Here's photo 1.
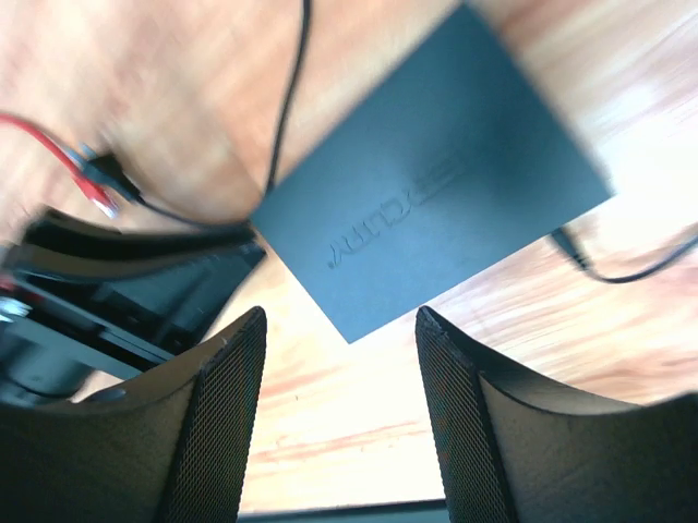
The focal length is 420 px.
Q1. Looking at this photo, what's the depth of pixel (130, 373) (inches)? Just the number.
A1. 9

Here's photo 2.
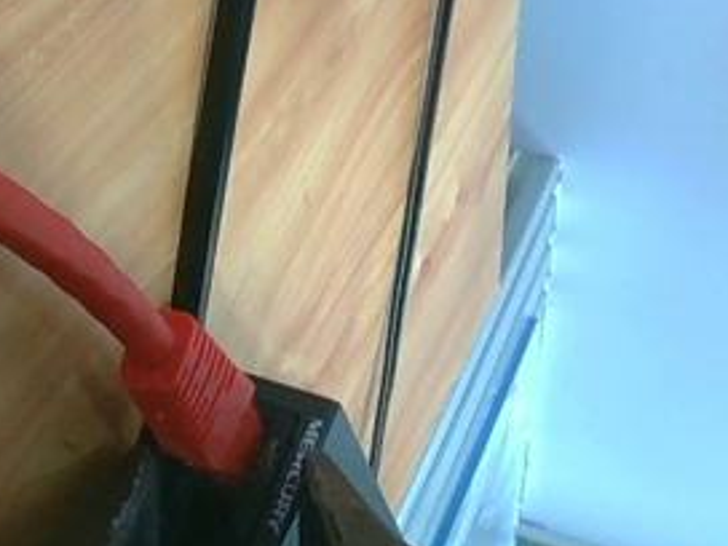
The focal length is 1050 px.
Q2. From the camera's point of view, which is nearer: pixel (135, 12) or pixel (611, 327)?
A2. pixel (135, 12)

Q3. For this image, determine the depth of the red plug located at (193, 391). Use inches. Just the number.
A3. 5

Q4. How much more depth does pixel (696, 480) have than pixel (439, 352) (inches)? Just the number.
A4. 9

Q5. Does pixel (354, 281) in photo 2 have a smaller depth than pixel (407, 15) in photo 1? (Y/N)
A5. N

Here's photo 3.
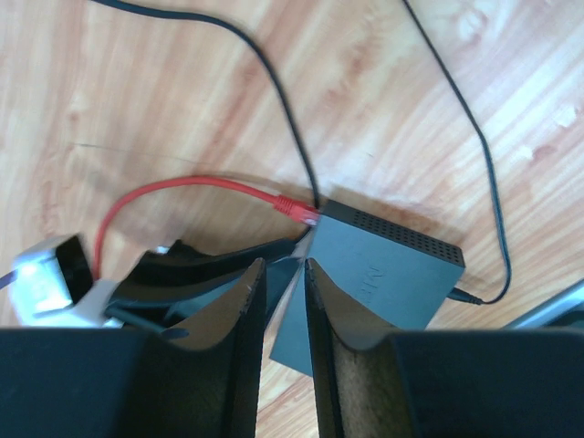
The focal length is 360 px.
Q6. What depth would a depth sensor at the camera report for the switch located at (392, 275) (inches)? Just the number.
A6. 9

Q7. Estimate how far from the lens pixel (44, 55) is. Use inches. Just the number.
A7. 11

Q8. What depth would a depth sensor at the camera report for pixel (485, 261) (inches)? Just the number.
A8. 10

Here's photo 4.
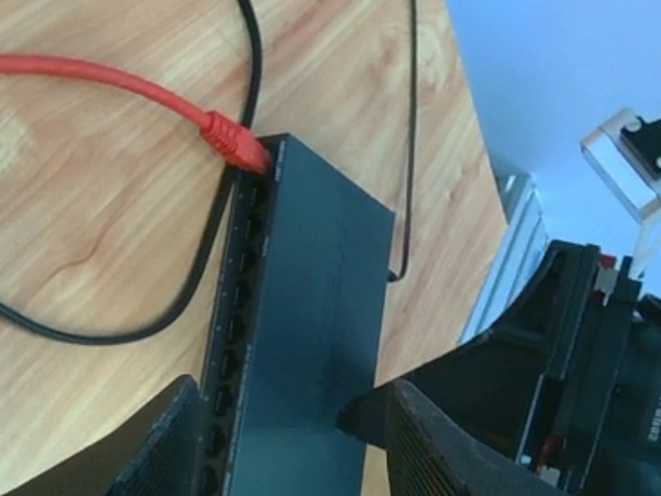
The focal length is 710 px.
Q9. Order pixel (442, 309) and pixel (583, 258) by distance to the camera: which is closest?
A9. pixel (583, 258)

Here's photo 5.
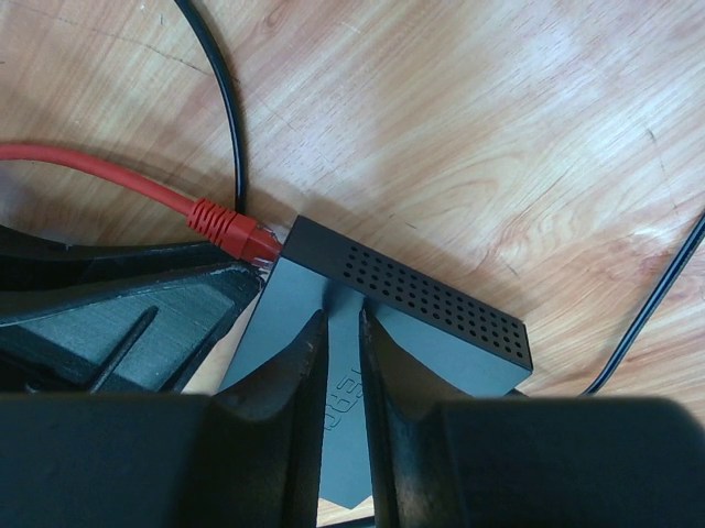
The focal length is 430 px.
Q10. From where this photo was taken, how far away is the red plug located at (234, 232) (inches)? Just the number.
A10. 6

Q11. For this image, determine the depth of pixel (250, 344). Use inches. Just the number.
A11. 6

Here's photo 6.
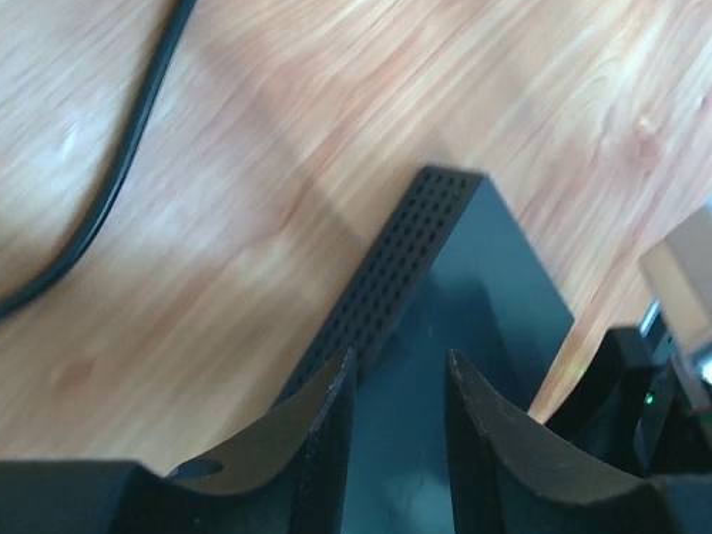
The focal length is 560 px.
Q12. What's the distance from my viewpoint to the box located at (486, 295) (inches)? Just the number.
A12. 7

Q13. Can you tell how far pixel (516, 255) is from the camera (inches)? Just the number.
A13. 7

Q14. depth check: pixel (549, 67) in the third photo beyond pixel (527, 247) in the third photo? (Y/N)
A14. N

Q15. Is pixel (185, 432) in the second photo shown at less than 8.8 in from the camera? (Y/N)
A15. Y

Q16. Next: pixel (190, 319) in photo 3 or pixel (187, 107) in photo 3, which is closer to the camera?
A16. pixel (190, 319) in photo 3

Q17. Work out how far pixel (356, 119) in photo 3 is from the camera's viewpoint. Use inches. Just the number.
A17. 9

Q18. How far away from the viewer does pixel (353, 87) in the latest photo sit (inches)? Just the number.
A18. 6

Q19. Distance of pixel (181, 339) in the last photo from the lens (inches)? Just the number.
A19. 6

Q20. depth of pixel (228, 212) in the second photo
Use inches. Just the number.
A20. 6

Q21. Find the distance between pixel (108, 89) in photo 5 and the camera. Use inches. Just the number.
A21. 5

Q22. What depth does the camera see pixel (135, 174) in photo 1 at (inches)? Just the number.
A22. 12

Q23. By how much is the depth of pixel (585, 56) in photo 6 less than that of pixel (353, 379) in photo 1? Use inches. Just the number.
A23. 3

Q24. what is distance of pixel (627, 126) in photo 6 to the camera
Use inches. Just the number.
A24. 11

